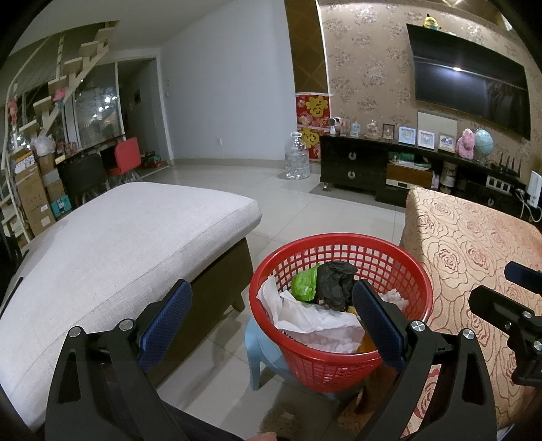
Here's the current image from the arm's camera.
Operator: Estimate the true distance between pixel [235, 82] and pixel [133, 172].
Robot: ~5.5 feet
Operator: Please compute the straight-line distance between pixel [405, 200] and pixel [237, 161].
Robot: ~6.4 feet
Operator: Distance of pixel [235, 82] from camera < 12 feet?
Robot: yep
Operator: Tell me the distance between pixel [110, 126] and pixel [261, 274].
Robot: ~11.6 feet
Operator: which one closer to camera, pixel [261, 274] or pixel [133, 172]?
Robot: pixel [261, 274]
